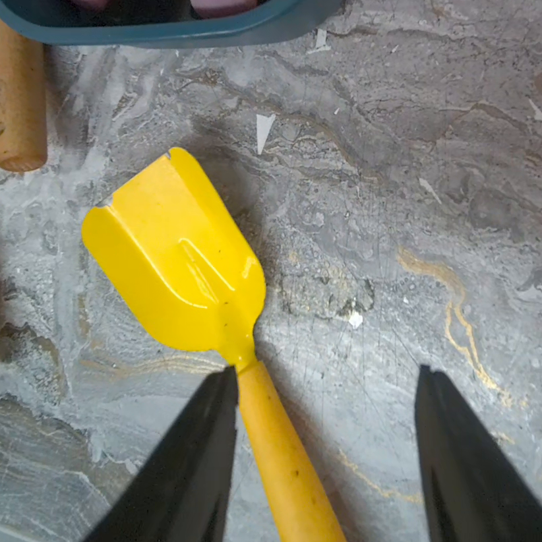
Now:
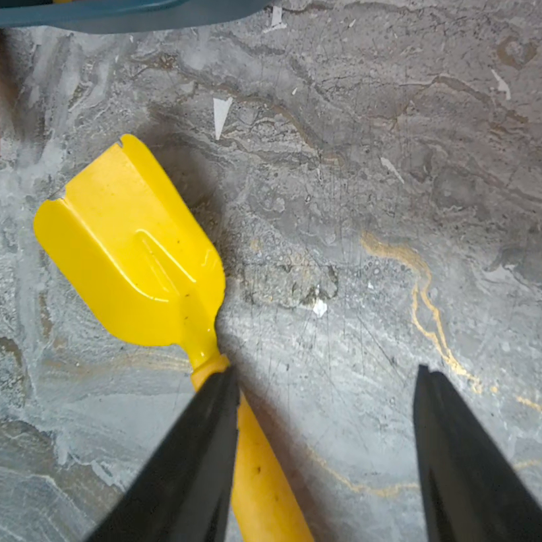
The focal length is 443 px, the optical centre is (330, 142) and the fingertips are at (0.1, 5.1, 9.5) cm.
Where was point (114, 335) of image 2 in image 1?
[154, 339]
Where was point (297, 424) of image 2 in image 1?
[330, 431]
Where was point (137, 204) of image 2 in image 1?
[182, 214]
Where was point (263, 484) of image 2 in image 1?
[301, 487]
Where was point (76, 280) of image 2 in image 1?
[120, 285]
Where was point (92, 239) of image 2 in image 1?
[136, 245]
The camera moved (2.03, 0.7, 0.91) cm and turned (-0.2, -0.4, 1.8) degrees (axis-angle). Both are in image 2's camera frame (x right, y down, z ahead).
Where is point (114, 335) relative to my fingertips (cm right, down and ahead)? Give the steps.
In image 1: (154, 339)
Lens distortion: small
Corrected for the turn = (154, 339) rotated by (0.2, 0.4, -1.8) degrees = (164, 342)
Disparity in x = 164 − 114 = 50 px
Pixels from centre = 164 − 330 = -166 px
Depth = (focal length × move right − pixels from centre × move ahead) ÷ disparity = (443 × 2.03 − (-166) × 0.91) ÷ 50 = (899.29 − (-151.06)) ÷ 50 = 1050.35 ÷ 50 = 21.0 cm
Right of the camera ≈ -10.2 cm
Down from the camera ≈ 8.5 cm
From the fingertips = (right, down, depth) − fingertips = (-10.2, 8.5, 21.0) − (0.1, 5.1, 9.5) = (-10.3, 3.4, 11.5) cm
Between the fingers? no
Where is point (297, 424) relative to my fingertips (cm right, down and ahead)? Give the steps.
In image 1: (330, 431)
Lens distortion: small
Corrected for the turn = (330, 431) rotated by (0.2, 0.4, -1.8) degrees = (342, 429)
Disparity in x = 342 − 297 = 45 px
Pixels from centre = 342 − 330 = 12 px
Depth = (focal length × move right − pixels from centre × move ahead) ÷ disparity = (443 × 2.03 − 12 × 0.91) ÷ 45 = (899.29 − 10.92) ÷ 45 = 888.37 ÷ 45 = 19.7 cm
Right of the camera ≈ -1.4 cm
Down from the camera ≈ 11.7 cm
From the fingertips = (right, down, depth) − fingertips = (-1.4, 11.7, 19.7) − (0.1, 5.1, 9.5) = (-1.5, 6.6, 10.2) cm
Between the fingers? no
